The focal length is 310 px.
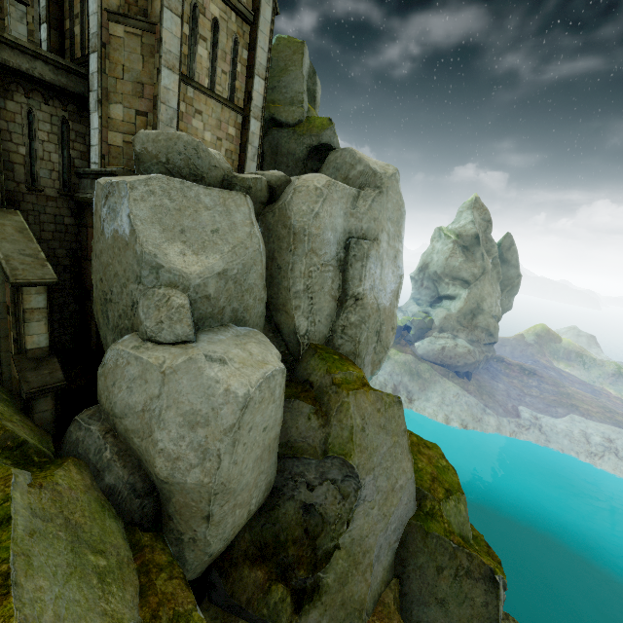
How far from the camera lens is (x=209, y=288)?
897 centimetres

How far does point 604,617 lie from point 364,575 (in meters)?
35.6

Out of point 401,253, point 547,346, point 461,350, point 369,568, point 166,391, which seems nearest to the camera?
point 166,391

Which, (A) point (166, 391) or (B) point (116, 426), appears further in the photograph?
(B) point (116, 426)

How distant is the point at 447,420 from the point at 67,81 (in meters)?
47.3

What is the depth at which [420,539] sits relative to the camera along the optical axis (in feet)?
37.2

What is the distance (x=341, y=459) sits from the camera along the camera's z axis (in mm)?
10039

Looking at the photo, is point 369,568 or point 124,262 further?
point 369,568

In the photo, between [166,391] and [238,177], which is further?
[238,177]

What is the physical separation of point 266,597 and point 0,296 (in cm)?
1233

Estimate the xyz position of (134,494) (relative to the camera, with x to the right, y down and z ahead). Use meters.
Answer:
(-4.20, 4.34, 7.41)

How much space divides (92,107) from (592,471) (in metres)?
55.4

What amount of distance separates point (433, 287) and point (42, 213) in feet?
188

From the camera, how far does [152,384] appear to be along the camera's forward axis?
24.6 ft

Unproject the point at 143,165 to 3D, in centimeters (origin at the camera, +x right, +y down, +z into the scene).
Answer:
(-542, -470, 1005)

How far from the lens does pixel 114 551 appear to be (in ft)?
21.0

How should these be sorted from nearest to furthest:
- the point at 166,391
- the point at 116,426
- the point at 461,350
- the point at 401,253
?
the point at 166,391, the point at 116,426, the point at 401,253, the point at 461,350

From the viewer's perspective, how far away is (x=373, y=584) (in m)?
10.2

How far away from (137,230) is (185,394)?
4542mm

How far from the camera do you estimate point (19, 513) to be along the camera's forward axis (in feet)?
16.4

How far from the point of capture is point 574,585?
2942 cm

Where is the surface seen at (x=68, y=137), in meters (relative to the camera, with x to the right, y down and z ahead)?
(-8.55, -6.12, 10.97)

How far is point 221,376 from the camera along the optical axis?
7.52 m
